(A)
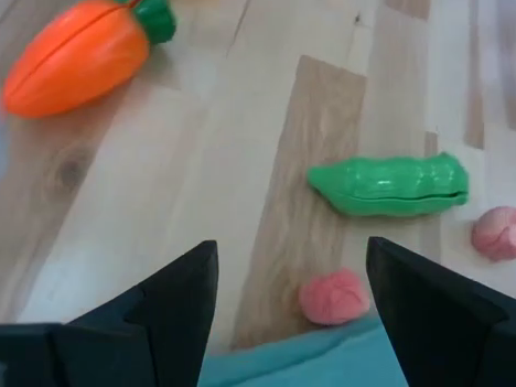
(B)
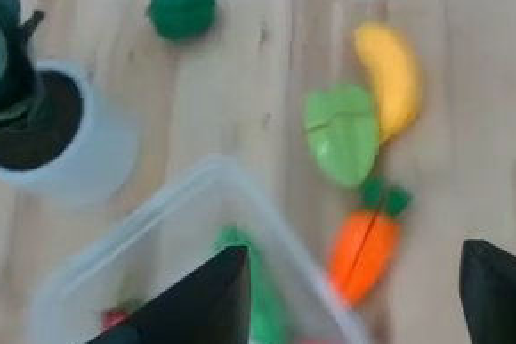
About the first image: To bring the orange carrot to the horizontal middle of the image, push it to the right.
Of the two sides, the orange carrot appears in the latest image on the right.
